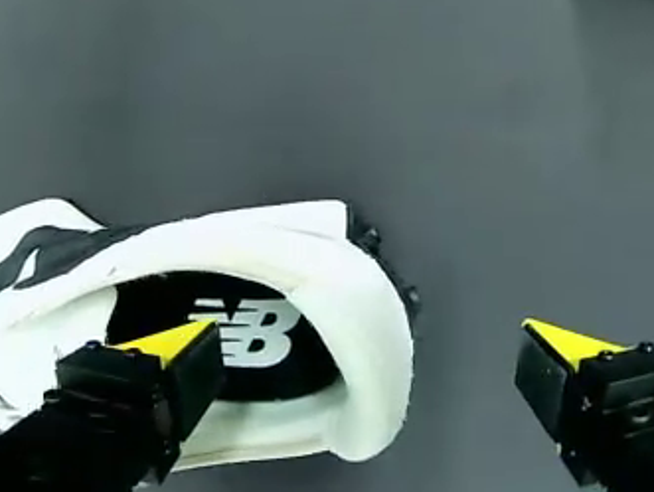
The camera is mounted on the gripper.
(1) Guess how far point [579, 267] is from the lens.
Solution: Roughly 21.1 cm
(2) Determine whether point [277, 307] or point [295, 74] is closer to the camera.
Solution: Point [277, 307]
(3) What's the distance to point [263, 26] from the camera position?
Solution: Roughly 18.8 cm
